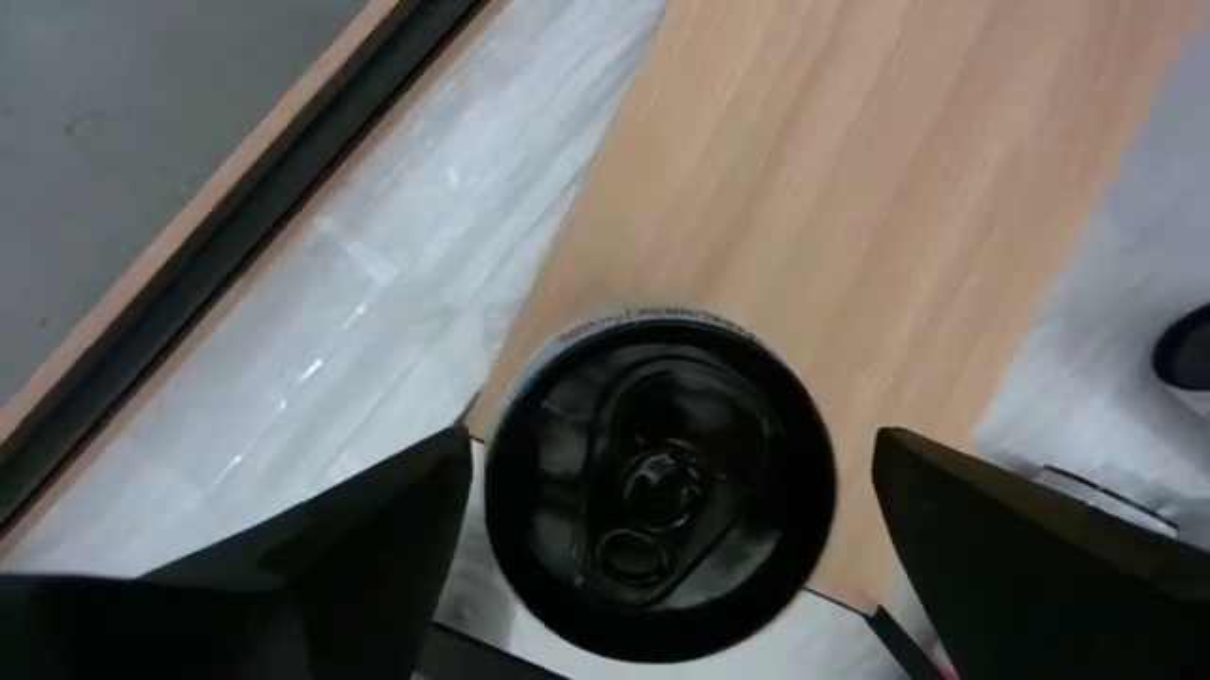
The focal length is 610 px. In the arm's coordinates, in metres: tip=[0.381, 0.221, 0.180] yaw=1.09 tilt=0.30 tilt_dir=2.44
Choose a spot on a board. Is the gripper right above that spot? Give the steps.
Board: pixel (859, 157)
Spot straight below the gripper: (666, 452)
Error right in the picture ≈ 0.100 m
Error up in the picture ≈ 0.086 m
Picture right, in the arm's axes = (cos(yaw), sin(yaw)) = (cos(1.09), sin(1.09)) = (0.462, 0.887)
Picture up, in the arm's axes = (-sin(yaw), cos(yaw)) = (-0.887, 0.462)
Move = error right × picture right + error up × picture up = 0.100 × (0.462, 0.887) + 0.086 × (-0.887, 0.462) = (-0.030, 0.128) m
Goal = tip + move = (0.381, 0.221) + (-0.030, 0.128) = (0.351, 0.349) m
Distance to move = √((-0.030)² + 0.128²) = 0.131 m
Lined up (within 0.02 m)? 0.131 ≥ 0.02, so no
